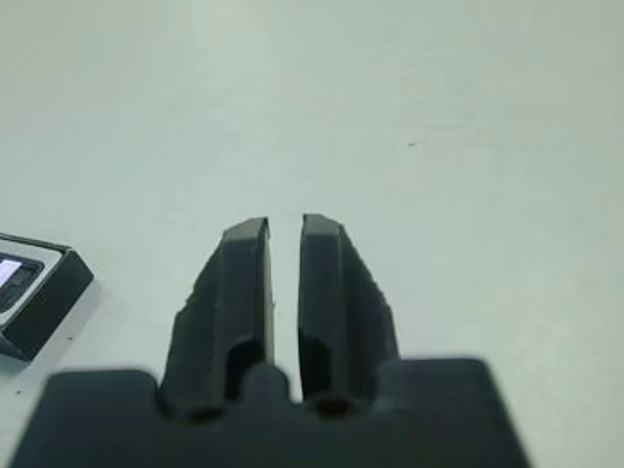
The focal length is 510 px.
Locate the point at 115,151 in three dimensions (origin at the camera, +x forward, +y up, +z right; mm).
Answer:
(313, 52, -123)

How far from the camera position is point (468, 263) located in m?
0.214

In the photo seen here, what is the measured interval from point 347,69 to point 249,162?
0.330 ft

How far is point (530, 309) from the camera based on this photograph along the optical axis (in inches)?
7.70

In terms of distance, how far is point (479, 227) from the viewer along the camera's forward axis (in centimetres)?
22.7

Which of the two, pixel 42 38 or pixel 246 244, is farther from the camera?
pixel 42 38

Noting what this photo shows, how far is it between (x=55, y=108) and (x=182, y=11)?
15.0cm

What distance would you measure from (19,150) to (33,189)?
0.053 metres

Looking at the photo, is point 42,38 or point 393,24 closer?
point 393,24

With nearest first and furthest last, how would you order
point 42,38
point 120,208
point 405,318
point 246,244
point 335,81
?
point 246,244 → point 405,318 → point 120,208 → point 335,81 → point 42,38

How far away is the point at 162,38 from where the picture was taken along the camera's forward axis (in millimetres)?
414

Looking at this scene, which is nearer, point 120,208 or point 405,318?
point 405,318

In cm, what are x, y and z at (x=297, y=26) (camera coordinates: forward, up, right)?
(38.8, 15.6, -1.1)

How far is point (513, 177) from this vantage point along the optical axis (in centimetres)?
24.4

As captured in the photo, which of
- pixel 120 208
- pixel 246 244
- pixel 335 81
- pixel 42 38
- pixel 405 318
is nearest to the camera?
pixel 246 244

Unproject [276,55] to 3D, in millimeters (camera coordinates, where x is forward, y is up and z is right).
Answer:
(363, 126, -25)

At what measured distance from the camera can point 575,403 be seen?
0.556ft

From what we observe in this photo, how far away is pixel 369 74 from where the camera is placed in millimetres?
326

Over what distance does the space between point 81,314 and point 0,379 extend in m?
0.041

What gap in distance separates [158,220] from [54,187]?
0.085 metres

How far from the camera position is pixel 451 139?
27.0 cm

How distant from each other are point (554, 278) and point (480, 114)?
112 mm

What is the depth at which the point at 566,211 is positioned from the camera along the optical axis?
8.89 inches
